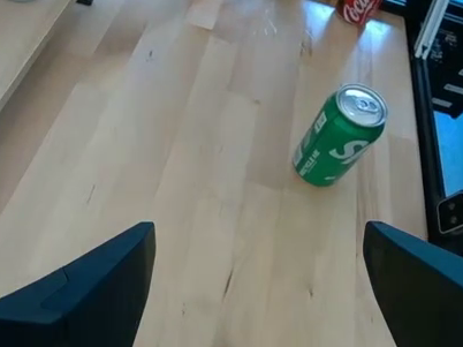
End to end, the green Sprite can spans about 13 centimeters.
The estimated width of the green Sprite can is 6 centimeters.
